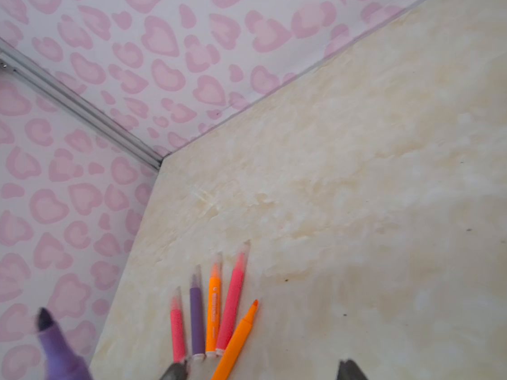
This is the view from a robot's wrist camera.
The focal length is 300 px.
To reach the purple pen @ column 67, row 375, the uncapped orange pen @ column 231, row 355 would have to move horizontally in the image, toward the left.
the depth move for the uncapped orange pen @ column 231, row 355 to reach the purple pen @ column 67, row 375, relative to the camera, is closer
